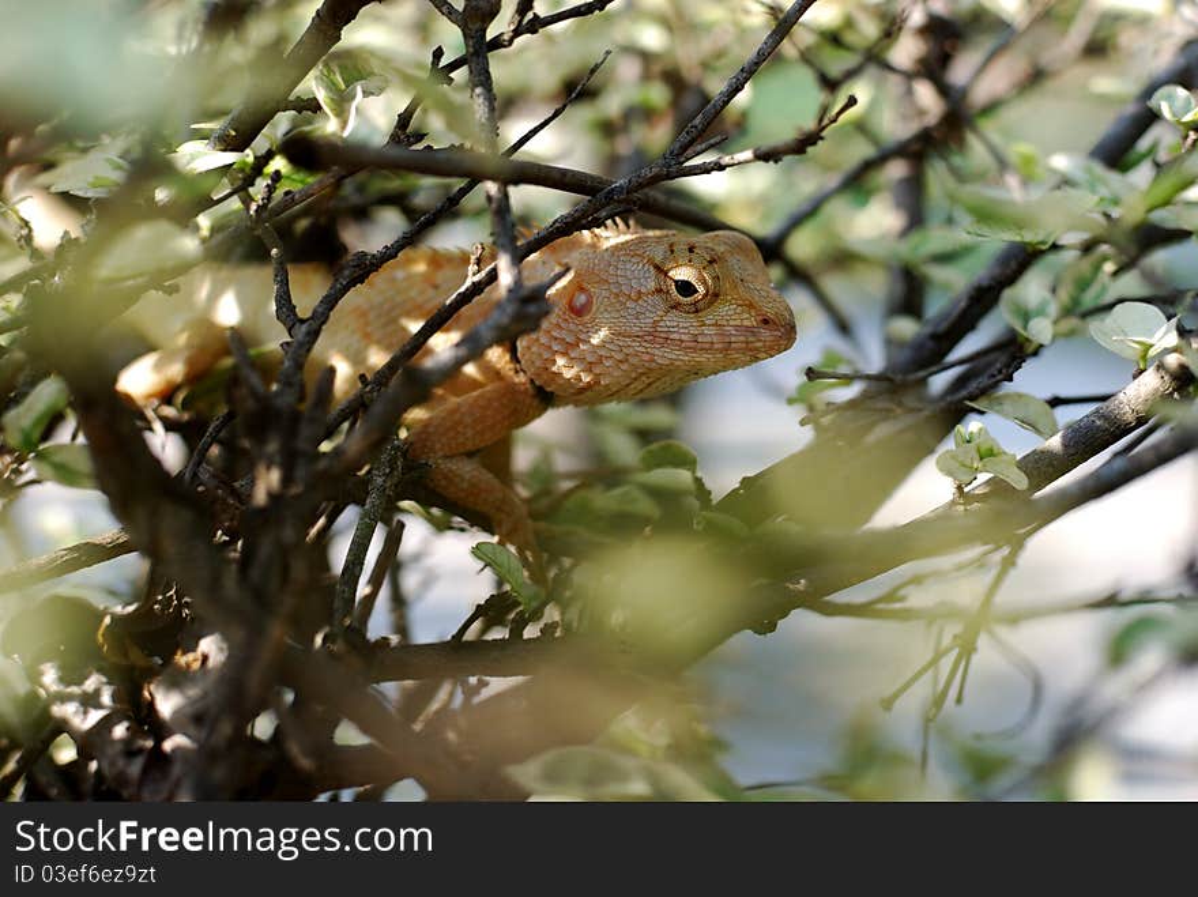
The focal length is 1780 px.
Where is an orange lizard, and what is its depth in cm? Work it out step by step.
Position in the image: (569, 357)
Endpoints: (123, 373), (792, 324)
Size in pixels = √((792 − 123)² + (373 − 324)²) = 671 px
True size ≈ 7.8 cm
Distance from the camera = focal length × true size ÷ size in pixels = 1780 × 7.8 ÷ 671 = 20.7 cm
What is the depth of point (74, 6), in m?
0.158
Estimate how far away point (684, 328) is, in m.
0.199
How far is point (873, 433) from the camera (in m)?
0.209
